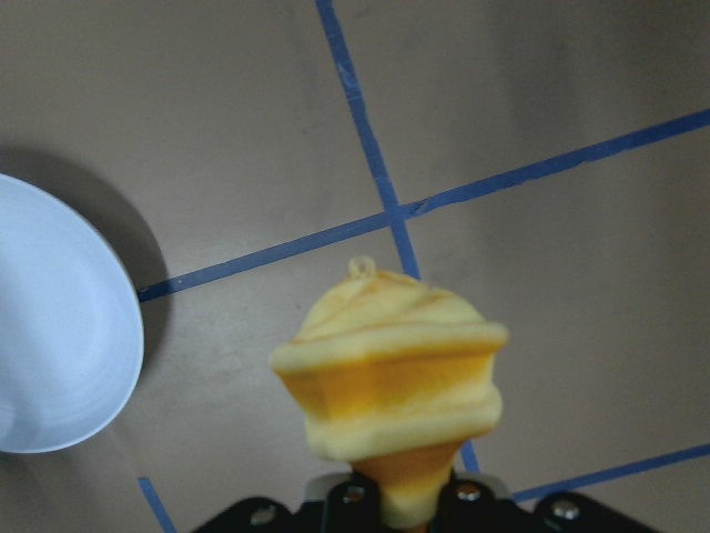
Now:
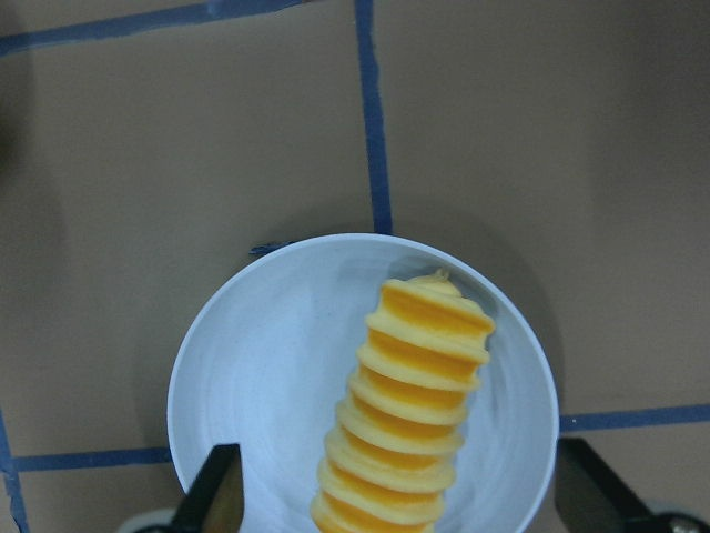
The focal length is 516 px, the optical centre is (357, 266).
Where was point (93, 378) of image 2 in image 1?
out of view
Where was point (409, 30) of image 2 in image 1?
out of view
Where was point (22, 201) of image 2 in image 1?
out of view
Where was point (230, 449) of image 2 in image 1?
on the gripper
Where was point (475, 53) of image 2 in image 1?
out of view
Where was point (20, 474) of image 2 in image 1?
out of view
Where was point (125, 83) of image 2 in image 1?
out of view
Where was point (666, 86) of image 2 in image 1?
out of view
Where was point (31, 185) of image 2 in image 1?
out of view
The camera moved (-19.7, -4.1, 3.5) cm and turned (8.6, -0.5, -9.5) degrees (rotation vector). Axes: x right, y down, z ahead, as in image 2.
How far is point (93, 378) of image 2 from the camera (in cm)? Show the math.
Same point in image 1: out of view, so can't triangulate
Estimated depth ≈ 32.7 cm
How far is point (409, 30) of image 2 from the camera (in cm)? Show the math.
Same point in image 1: out of view, so can't triangulate
Estimated depth ≈ 28.5 cm
